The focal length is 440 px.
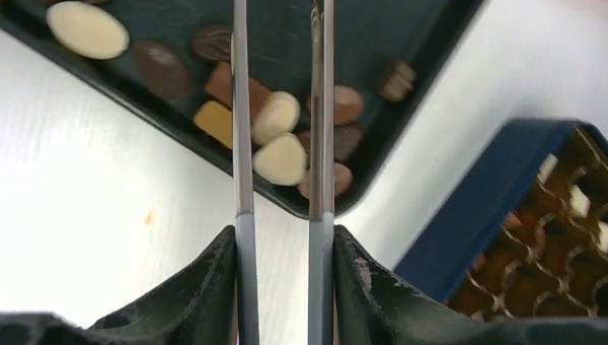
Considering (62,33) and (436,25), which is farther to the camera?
(436,25)

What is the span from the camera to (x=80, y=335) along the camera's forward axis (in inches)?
1.51

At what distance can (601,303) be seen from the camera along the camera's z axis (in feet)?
1.16

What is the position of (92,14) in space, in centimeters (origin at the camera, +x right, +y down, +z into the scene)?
(-11.4, -8.5, 23.2)

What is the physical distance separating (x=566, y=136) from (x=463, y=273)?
0.379ft

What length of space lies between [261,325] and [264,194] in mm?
100

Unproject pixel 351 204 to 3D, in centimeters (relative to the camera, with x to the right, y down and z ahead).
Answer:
(3.1, 2.1, 29.0)

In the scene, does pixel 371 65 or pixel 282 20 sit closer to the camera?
pixel 282 20

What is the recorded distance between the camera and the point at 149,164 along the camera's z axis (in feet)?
0.88

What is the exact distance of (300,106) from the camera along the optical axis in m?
0.29

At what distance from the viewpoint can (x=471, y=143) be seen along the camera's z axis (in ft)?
1.12

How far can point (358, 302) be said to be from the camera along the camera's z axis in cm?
8.4

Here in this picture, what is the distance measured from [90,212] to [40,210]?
0.03 metres

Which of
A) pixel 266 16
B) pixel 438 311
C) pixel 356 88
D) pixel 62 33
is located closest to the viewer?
pixel 438 311

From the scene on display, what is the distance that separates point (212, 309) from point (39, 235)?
0.717 feet

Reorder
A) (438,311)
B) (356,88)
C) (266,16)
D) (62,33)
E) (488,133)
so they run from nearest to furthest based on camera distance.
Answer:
(438,311)
(62,33)
(266,16)
(356,88)
(488,133)

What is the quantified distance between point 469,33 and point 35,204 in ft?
1.04

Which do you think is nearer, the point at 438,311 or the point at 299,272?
the point at 438,311

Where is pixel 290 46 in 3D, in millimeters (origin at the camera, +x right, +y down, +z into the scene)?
(-9, -82, 286)

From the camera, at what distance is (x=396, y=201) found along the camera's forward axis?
0.33 m

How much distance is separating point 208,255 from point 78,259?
190 millimetres

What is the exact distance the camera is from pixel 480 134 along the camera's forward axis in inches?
13.55

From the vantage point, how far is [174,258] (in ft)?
0.92
